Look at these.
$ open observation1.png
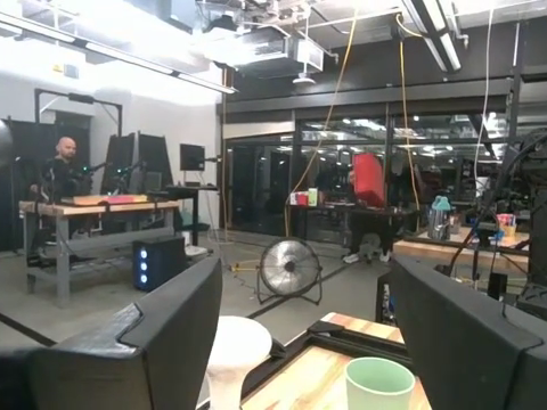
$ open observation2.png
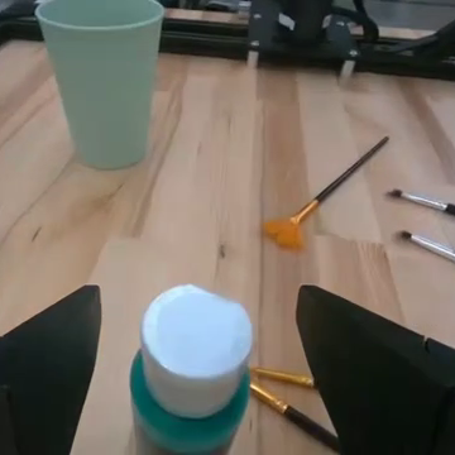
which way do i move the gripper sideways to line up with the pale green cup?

left

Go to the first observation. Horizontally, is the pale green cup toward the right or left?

right

